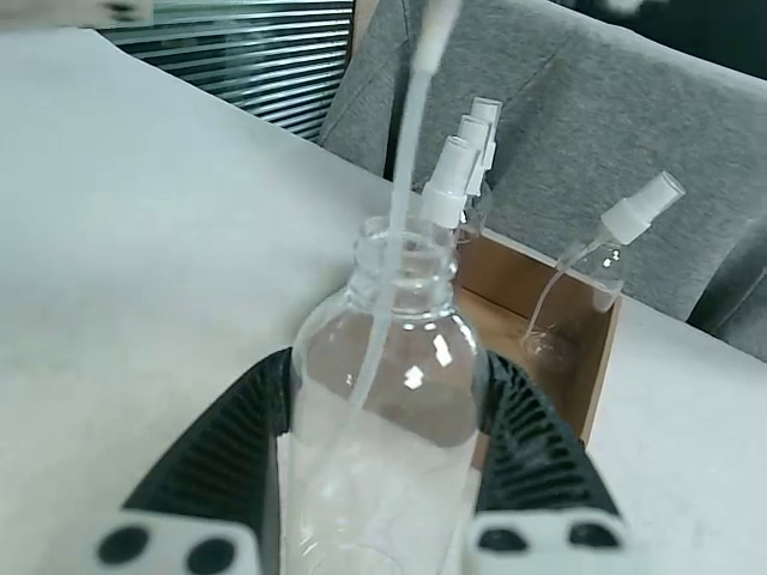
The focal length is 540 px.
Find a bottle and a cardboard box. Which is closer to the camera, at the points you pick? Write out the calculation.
Bottle: pixel (379, 470), depth: about 12.3 cm
Cardboard box: pixel (501, 280), depth: about 39.0 cm
Compare the depths: 12.3 < 39.0
Closer: bottle
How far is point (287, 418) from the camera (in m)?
0.125
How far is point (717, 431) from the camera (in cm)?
36.0
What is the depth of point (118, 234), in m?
0.389
